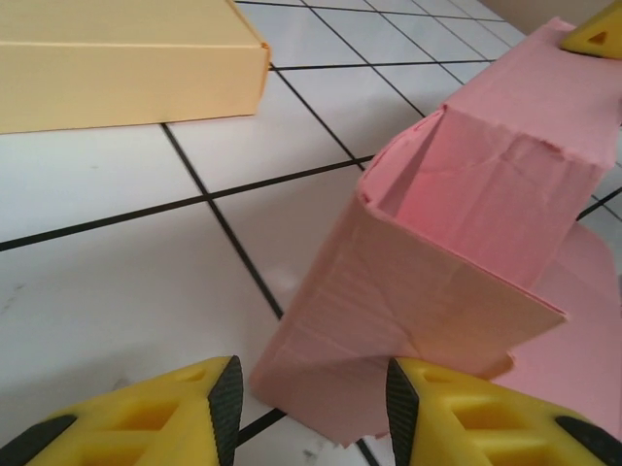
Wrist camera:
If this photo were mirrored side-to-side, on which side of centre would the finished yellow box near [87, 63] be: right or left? Right
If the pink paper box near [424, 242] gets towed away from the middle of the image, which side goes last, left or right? Left
